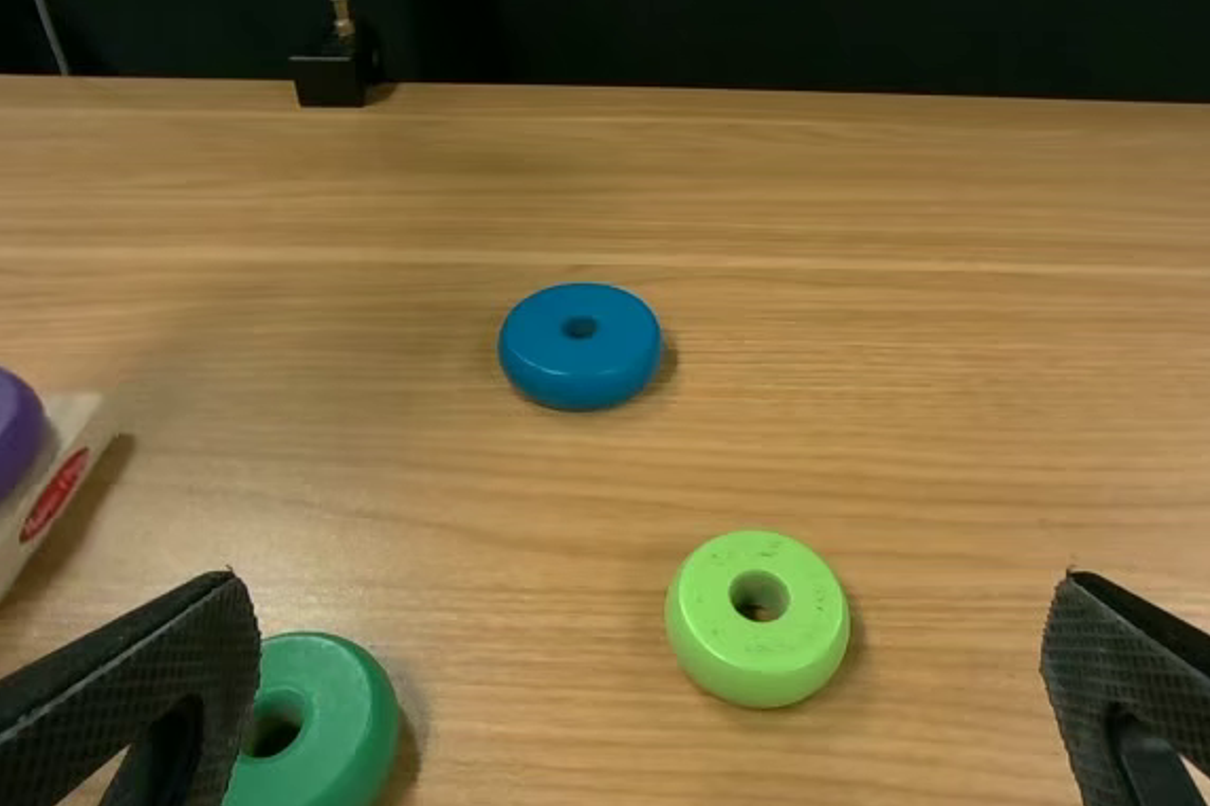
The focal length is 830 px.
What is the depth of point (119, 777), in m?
0.081
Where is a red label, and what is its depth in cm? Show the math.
Position in the image: (64, 479)
Edges: (23, 543), (85, 449)
Span in pixels = √((85 − 23)² + (543 − 449)²) = 113 px
Real span ≈ 3.7 cm
Distance from the camera = focal length × real span / span in pixels = 830 × 3.7 / 113 = 27.2 cm
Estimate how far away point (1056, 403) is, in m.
0.339
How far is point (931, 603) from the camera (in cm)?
26.1
